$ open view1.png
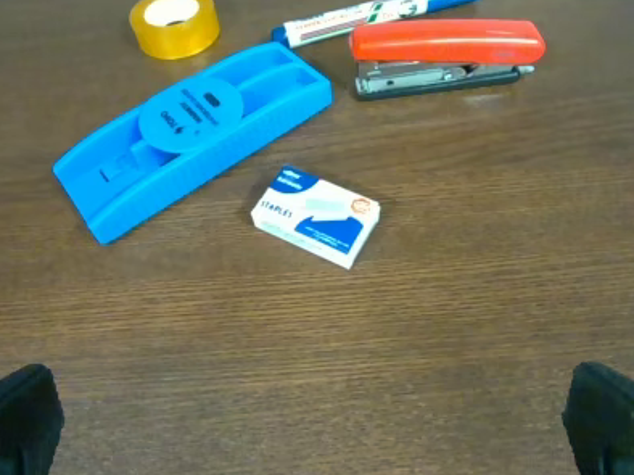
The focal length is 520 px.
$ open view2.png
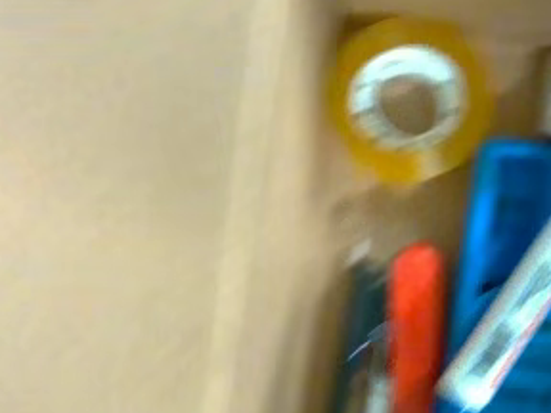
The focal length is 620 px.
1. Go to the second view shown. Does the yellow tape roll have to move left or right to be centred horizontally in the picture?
left
